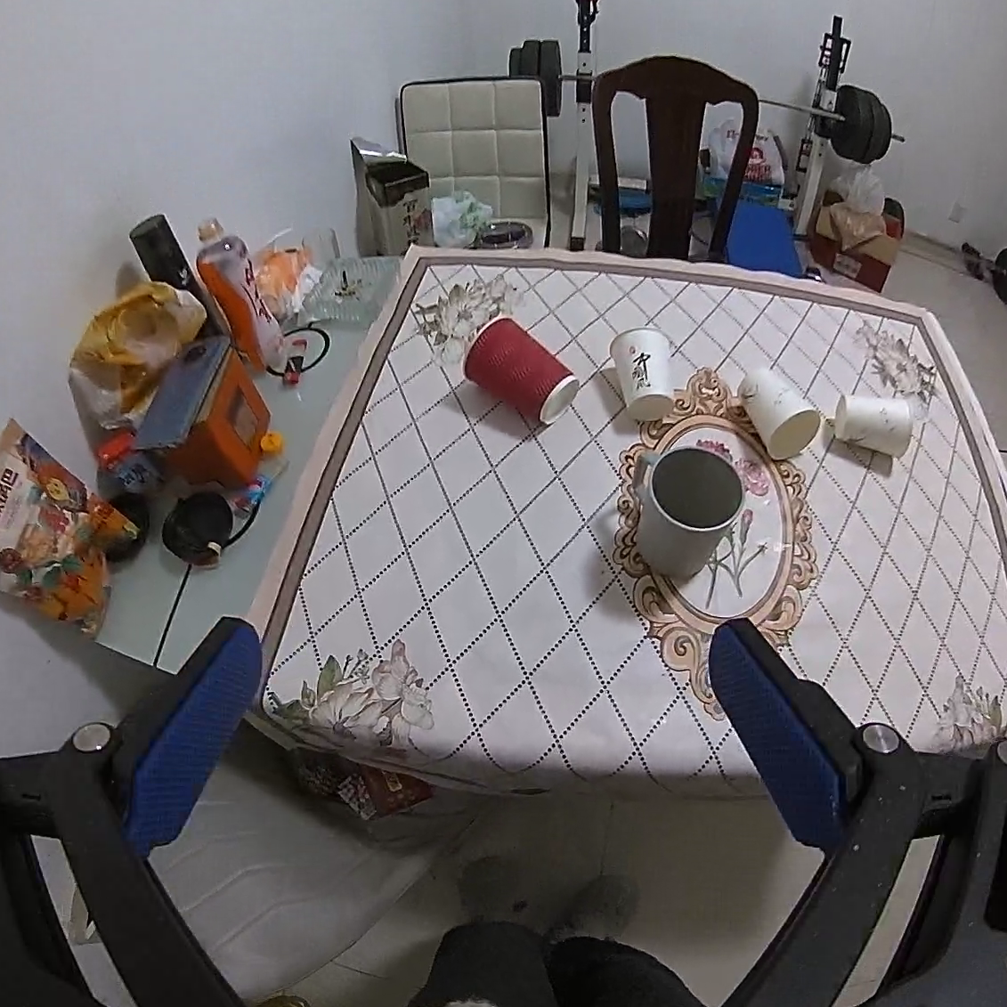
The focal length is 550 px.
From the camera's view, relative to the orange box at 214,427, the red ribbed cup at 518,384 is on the right.
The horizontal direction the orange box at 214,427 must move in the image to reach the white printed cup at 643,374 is right.
